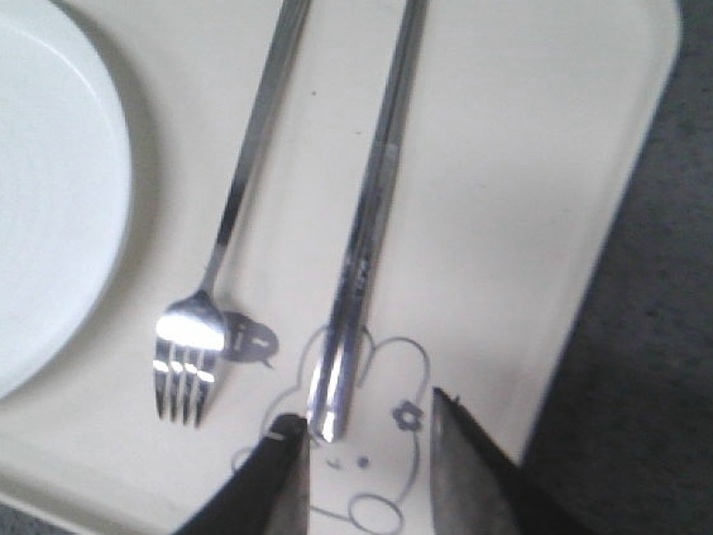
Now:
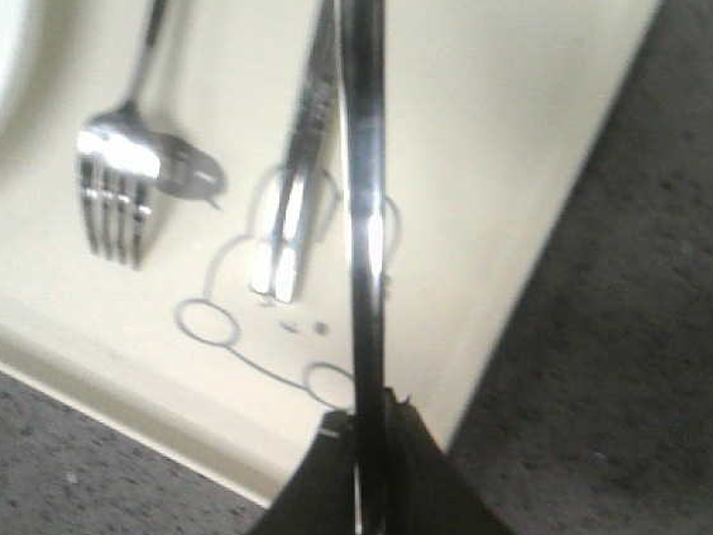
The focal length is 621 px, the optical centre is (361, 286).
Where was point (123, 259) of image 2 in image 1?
[186, 421]
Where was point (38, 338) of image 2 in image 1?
[107, 506]
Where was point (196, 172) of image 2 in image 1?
[252, 339]
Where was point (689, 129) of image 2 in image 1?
[660, 264]
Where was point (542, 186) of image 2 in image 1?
[547, 322]
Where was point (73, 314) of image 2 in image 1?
[140, 479]
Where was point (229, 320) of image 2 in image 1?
hidden
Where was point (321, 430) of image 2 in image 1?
on the gripper
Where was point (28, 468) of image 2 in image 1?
out of view
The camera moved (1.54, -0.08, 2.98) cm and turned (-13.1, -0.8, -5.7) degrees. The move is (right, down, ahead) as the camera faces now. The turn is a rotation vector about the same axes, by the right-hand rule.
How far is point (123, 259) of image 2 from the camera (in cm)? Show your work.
Match in image 1: (186, 421)
Lens distortion: small
Corrected for the turn = (186, 421) rotated by (13.1, 0.8, 5.7) degrees = (193, 260)
Shift in x = 193 - 123 = 70 px
Pixels from centre = 193 - 361 = -168 px
Depth = (focal length * move right - pixels from centre * move ahead) / shift = (621 * 1.54 - (-168) * 2.98) / 70 = (956.34 - (-500.64)) / 70 = 1456.98 / 70 = 20.8 cm
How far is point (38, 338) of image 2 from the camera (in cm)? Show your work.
Match in image 1: (107, 506)
Lens distortion: small
Corrected for the turn = (107, 506) rotated by (13.1, 0.8, 5.7) degrees = (116, 331)
Shift in x = 116 - 38 = 78 px
Pixels from centre = 116 - 361 = -245 px
Depth = (focal length * move right - pixels from centre * move ahead) / shift = (621 * 1.54 - (-245) * 2.98) / 78 = (956.34 - (-730.1)) / 78 = 1686.44 / 78 = 21.6 cm
